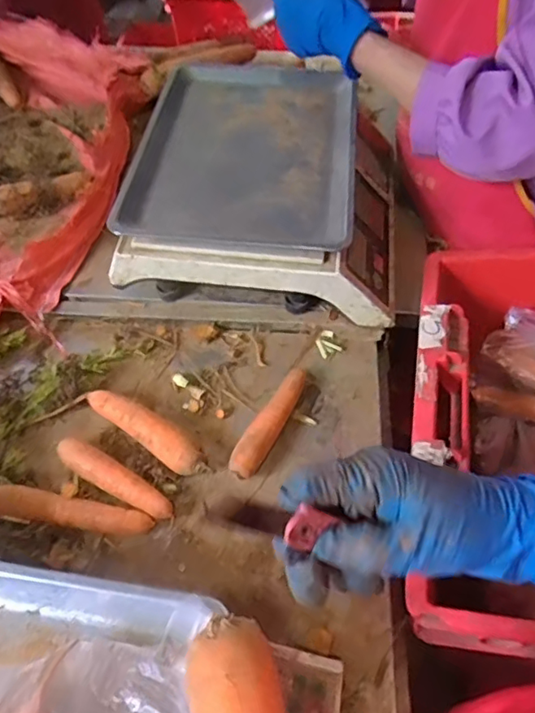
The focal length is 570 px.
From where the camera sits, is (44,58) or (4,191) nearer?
(4,191)

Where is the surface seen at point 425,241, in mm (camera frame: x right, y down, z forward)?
(199, -145, 720)

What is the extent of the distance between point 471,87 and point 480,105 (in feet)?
0.064

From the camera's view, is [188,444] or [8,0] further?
[8,0]

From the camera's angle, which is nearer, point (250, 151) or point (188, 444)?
point (188, 444)

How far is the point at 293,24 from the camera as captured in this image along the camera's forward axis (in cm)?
61.8

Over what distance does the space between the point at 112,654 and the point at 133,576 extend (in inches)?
5.86

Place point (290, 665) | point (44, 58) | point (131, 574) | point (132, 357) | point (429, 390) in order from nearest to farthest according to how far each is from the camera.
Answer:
point (290, 665), point (131, 574), point (429, 390), point (132, 357), point (44, 58)

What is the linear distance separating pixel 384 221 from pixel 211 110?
0.264m

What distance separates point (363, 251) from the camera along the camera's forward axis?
636 millimetres

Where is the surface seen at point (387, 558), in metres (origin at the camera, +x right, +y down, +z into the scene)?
(0.057, 0.096, 0.273)

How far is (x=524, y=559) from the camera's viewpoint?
0.292m

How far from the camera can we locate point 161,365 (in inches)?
25.28

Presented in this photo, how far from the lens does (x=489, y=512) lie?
282mm

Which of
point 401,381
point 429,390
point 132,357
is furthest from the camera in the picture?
point 401,381

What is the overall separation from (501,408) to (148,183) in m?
0.504

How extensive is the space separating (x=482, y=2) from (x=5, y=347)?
627mm

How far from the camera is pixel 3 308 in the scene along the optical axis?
2.122 feet

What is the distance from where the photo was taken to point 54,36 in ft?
2.948

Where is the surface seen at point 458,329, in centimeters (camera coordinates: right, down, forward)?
(21.1, -3.0, 62.9)

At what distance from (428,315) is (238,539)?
31.4 cm

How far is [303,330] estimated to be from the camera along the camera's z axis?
665 millimetres

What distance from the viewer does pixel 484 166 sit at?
0.561 metres
